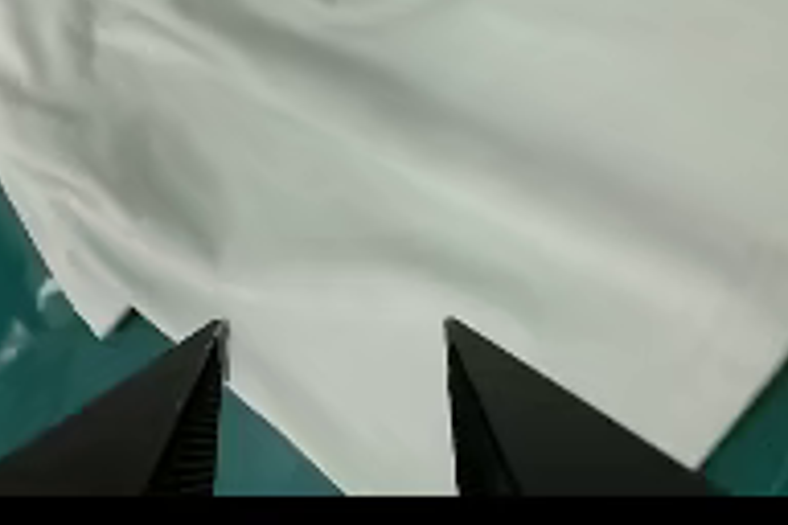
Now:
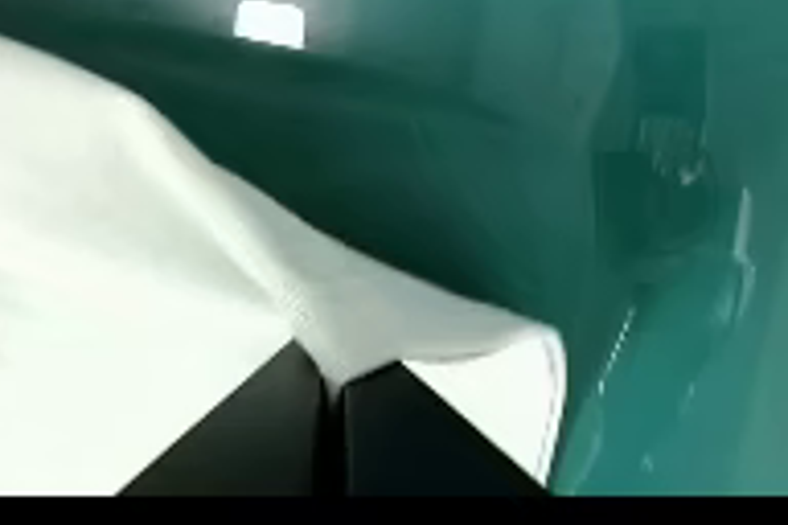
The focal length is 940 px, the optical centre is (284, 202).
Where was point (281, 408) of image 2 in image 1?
on the gripper
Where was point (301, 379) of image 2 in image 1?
on the gripper
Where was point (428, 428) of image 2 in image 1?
on the gripper
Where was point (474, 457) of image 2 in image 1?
on the gripper
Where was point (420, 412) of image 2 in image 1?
on the gripper
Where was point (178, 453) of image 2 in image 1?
on the gripper
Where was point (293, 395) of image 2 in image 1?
on the gripper
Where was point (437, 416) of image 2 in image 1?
on the gripper
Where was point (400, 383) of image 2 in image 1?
on the gripper
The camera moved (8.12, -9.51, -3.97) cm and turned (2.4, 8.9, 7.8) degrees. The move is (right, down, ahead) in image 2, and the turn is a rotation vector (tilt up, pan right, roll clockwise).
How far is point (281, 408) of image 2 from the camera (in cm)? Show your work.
Same point in image 1: it moves with the camera, so can't triangulate
Estimated depth ≈ 12.8 cm
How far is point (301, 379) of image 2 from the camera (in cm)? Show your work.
Same point in image 1: it moves with the camera, so can't triangulate
Estimated depth ≈ 13.8 cm
